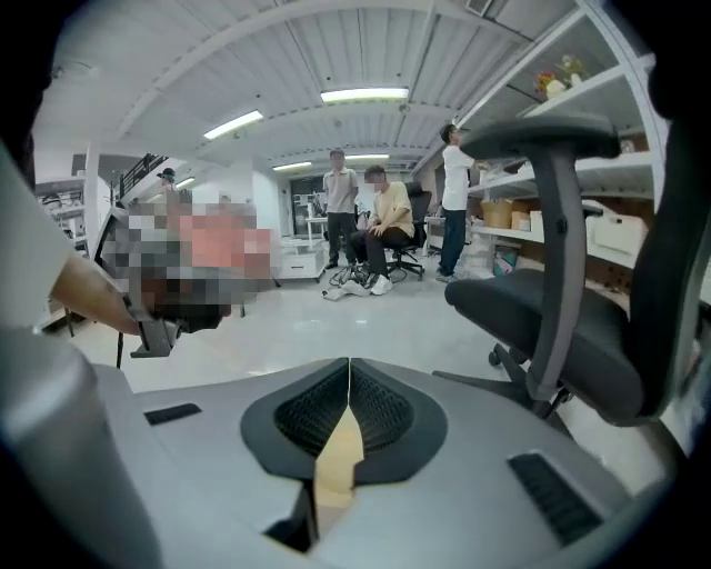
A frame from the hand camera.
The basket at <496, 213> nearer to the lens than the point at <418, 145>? yes
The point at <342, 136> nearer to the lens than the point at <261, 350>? no
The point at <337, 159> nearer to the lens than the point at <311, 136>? yes
